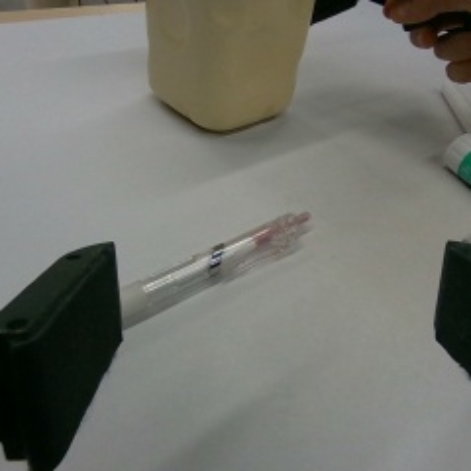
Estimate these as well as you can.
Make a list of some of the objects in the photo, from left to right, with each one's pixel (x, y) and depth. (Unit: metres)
1. clear plastic pen: [142, 299]; 0.174 m
2. cream plastic container: [224, 65]; 0.245 m

